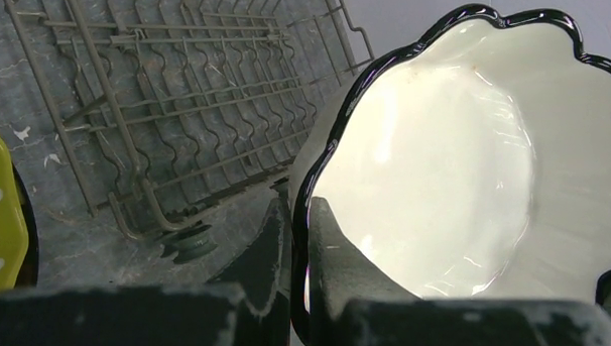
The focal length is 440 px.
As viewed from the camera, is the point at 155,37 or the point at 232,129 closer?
the point at 155,37

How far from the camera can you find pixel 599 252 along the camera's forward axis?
0.172 m

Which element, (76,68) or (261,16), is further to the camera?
(261,16)

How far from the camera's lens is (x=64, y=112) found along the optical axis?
0.314 meters

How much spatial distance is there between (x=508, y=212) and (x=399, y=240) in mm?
54

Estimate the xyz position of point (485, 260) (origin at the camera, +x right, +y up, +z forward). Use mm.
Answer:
(79, -38, 192)

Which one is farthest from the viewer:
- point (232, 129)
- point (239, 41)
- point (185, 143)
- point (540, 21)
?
point (239, 41)

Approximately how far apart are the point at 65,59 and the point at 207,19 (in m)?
0.185

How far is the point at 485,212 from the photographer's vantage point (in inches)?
7.38

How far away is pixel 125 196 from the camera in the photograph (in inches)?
13.26

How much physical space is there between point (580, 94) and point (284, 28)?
1.642 feet

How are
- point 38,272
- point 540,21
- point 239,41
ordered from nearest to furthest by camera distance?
point 540,21, point 38,272, point 239,41

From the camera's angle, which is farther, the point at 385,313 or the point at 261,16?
the point at 261,16

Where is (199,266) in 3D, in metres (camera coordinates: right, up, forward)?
(-0.092, -0.080, 0.379)

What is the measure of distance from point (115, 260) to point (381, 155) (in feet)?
0.782

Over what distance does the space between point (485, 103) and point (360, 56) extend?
26.50 inches

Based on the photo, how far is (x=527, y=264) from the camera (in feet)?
0.619

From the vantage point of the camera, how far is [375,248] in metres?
0.169

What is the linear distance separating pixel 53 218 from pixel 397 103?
0.246 m

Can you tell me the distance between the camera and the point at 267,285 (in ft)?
0.256

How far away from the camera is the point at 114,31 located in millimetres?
367

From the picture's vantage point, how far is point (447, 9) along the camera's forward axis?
2.434 ft

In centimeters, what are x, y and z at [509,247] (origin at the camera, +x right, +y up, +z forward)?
(9.1, -3.3, 19.3)
